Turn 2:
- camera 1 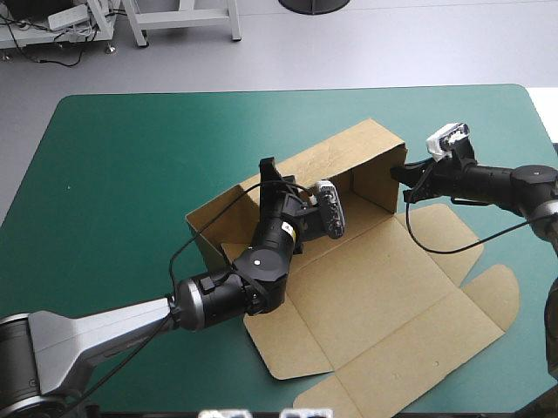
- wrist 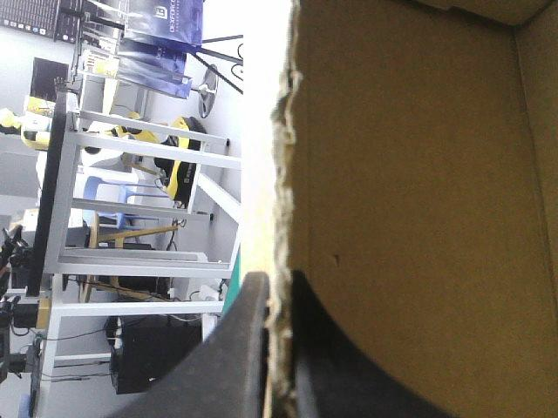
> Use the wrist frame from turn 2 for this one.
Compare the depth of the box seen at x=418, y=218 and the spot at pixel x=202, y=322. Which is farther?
the spot at pixel x=202, y=322
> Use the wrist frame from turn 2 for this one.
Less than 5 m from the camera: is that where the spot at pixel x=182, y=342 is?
yes
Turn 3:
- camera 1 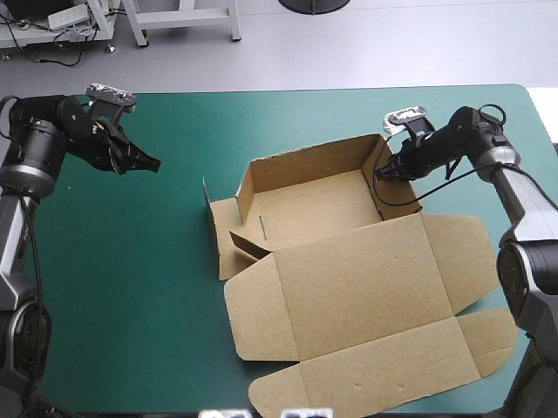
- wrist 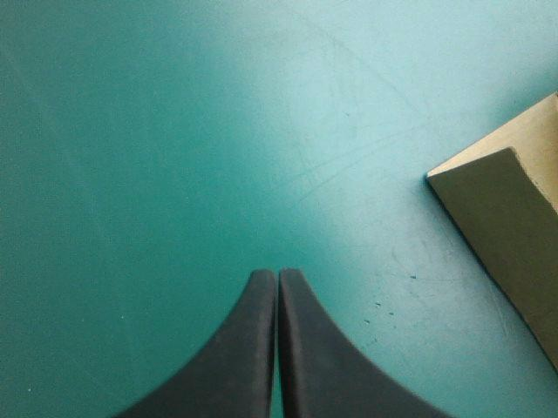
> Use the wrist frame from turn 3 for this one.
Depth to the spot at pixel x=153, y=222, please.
0.32 m
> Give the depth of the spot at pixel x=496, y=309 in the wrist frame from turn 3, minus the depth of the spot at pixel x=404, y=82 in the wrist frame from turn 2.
0.11 m
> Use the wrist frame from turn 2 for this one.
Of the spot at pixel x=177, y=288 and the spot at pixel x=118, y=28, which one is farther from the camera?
the spot at pixel x=177, y=288
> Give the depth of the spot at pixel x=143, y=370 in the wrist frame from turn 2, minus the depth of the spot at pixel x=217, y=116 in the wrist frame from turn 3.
1.86 m
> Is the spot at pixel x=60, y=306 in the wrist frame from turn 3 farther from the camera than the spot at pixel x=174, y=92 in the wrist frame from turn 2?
no
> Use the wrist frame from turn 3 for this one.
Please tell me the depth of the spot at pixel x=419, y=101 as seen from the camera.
0.31 m
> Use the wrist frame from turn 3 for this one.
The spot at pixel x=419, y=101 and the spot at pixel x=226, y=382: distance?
0.28 m
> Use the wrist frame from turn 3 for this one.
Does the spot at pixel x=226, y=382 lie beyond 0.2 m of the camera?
no
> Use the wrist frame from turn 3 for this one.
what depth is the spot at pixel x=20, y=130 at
0.34 m
